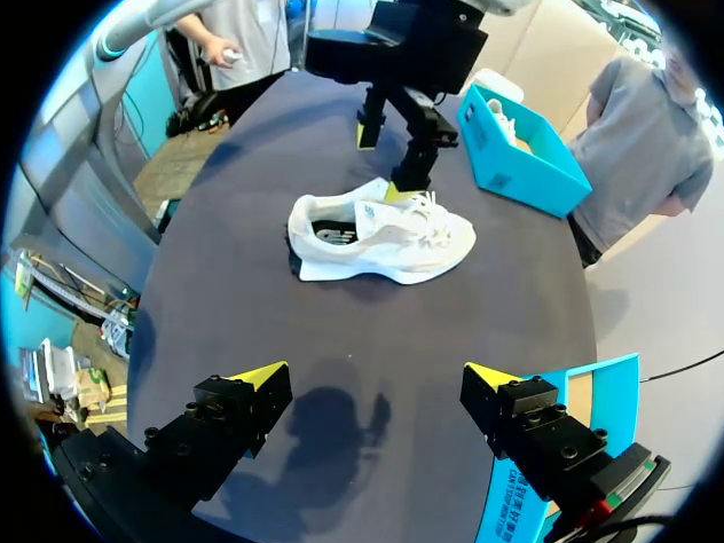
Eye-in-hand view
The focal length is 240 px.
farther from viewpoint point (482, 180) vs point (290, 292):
Point (482, 180)
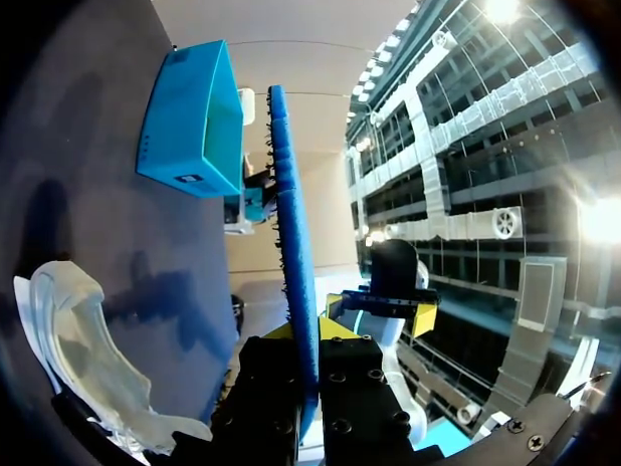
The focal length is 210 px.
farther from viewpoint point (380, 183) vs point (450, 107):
Point (380, 183)
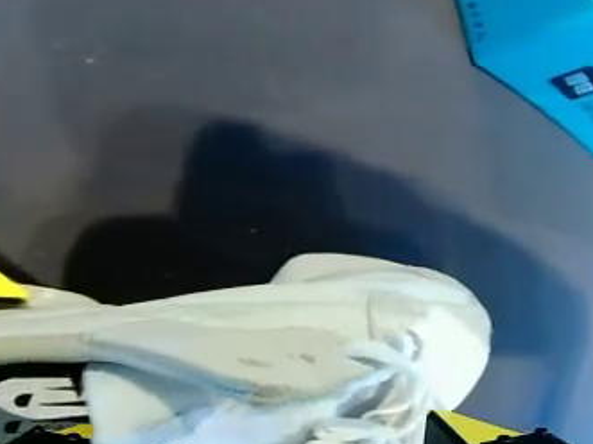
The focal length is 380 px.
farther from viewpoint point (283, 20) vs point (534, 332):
Point (534, 332)
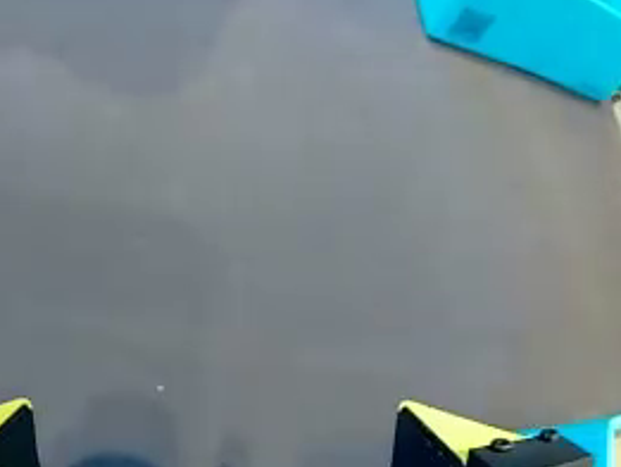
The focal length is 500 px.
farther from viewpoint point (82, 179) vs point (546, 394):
Point (546, 394)
